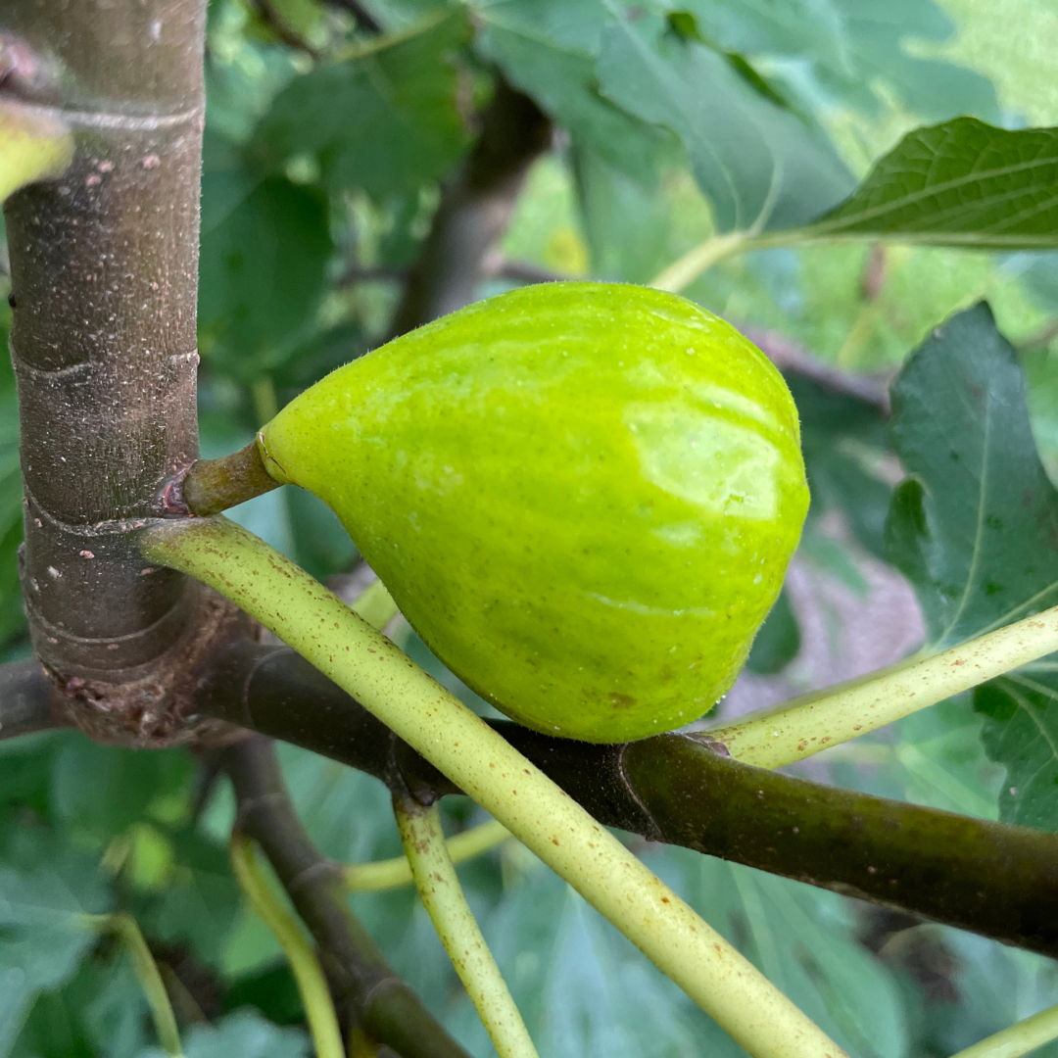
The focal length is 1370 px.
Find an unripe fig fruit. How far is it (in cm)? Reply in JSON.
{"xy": [565, 499], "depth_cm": 12.5}
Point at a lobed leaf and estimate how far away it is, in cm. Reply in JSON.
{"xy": [723, 127], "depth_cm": 21.0}
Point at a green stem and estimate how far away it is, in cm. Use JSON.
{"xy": [405, 868], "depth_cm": 17.7}
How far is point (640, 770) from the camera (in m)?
0.13
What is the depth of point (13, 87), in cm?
11.6
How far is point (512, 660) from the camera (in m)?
0.13
